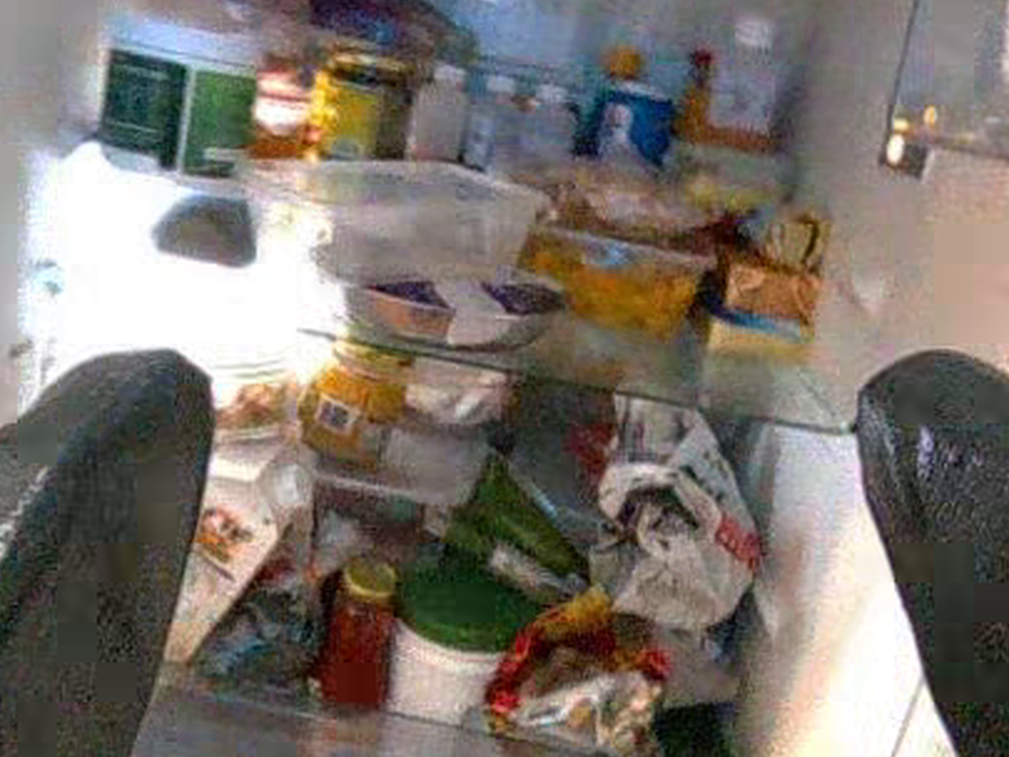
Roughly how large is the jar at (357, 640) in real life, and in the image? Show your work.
Actual size: about 9.5 cm
Opposite edges: (350, 706), (367, 555)
Size in pixels = sqrt((367 - 350)^2 + (706 - 555)^2) = 152 px
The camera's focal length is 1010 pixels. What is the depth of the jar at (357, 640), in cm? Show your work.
Distance = focal length * actual size / size in pixels = 1010 * 9.5 / 152 = 63.1 cm
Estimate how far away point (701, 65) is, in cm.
76.8
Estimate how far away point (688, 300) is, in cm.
64.7
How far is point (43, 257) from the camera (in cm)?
56.3
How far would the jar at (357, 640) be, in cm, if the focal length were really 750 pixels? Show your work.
Distance = focal length * actual size / size in pixels = 750 * 9.5 / 152 = 46.9 cm
